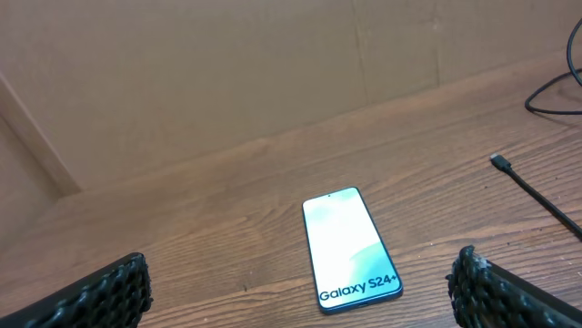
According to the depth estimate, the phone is 30.0 cm from the camera.
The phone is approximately 7.4 cm in width.
